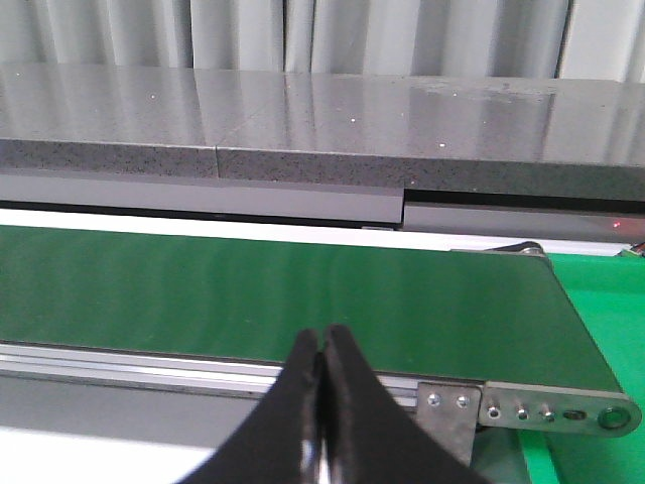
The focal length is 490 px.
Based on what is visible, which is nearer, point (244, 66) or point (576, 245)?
point (576, 245)

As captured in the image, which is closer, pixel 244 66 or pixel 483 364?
pixel 483 364

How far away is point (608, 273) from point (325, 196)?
11.90 inches

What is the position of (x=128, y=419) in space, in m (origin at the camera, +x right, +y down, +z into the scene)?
(-0.130, 0.129, 0.340)

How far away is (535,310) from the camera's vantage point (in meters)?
0.334

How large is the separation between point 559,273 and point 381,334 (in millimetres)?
255

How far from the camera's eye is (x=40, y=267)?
1.237 ft

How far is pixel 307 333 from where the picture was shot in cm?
10.9

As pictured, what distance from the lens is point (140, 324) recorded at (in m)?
0.317

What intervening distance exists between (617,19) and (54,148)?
105.8 cm

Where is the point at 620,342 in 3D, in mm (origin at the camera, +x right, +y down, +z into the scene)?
(248, 92, 412)

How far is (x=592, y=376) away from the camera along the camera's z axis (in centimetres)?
27.6

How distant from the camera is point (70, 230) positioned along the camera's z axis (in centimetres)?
43.2

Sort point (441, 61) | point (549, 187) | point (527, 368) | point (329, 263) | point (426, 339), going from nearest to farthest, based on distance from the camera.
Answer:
point (527, 368) → point (426, 339) → point (329, 263) → point (549, 187) → point (441, 61)

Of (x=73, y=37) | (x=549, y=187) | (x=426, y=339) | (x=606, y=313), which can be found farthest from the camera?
(x=73, y=37)

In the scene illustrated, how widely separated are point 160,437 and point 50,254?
0.173 meters

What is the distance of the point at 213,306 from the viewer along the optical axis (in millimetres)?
335

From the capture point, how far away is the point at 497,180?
0.551 metres

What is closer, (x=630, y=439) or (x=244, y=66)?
(x=630, y=439)

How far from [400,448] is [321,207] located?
0.534 m

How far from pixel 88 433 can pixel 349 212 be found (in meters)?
0.362

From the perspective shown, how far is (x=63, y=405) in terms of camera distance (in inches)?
13.81

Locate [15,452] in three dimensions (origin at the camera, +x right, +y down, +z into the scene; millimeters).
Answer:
(-192, 140, 316)
